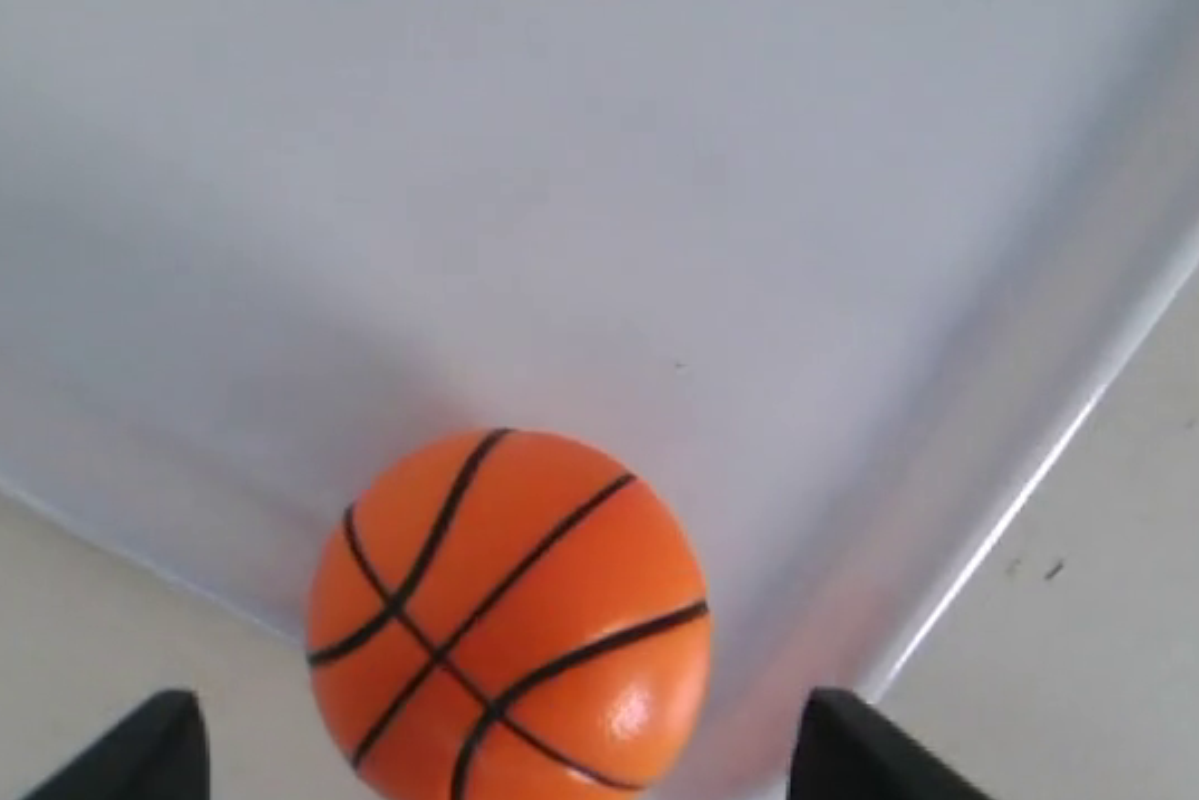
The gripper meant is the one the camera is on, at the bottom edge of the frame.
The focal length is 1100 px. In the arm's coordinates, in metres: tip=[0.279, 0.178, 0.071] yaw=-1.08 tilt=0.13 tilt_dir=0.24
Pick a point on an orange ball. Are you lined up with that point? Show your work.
Orange ball: at (507, 637)
Spot straight below the gripper: (499, 701)
Error right in the picture ≈ 0.001 m
Error up in the picture ≈ 0.008 m
Picture right, in the arm's axes = (cos(yaw), sin(yaw)) = (cos(-1.08), sin(-1.08)) = (0.471, -0.882)
Picture up, in the arm's axes = (-sin(yaw), cos(yaw)) = (0.882, 0.471)
Move = error right × picture right + error up × picture up = 0.001 × (0.471, -0.882) + 0.008 × (0.882, 0.471) = (0.008, 0.003) m
New position = tip + move = (0.279, 0.178) + (0.008, 0.003) = (0.287, 0.181) m
Distance to move = √(0.008² + 0.003²) = 0.009 m
Lined up (within 0.02 m)? 0.009 < 0.02, so yes
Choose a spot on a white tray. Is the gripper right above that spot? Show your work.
White tray: at (469, 235)
Spot straight below the gripper: (499, 701)
Error right in the picture ≈ -0.004 m
Error up in the picture ≈ 0.056 m
Picture right, in the arm's axes = (cos(yaw), sin(yaw)) = (cos(-1.08), sin(-1.08)) = (0.471, -0.882)
Picture up, in the arm's axes = (-sin(yaw), cos(yaw)) = (0.882, 0.471)
Move = error right × picture right + error up × picture up = -0.004 × (0.471, -0.882) + 0.056 × (0.882, 0.471) = (0.048, 0.030) m
New position = tip + move = (0.279, 0.178) + (0.048, 0.030) = (0.327, 0.208) m
Distance to move = √(0.048² + 0.030²) = 0.057 m
Lined up (within 0.02 m)? 0.057 ≥ 0.02, so no
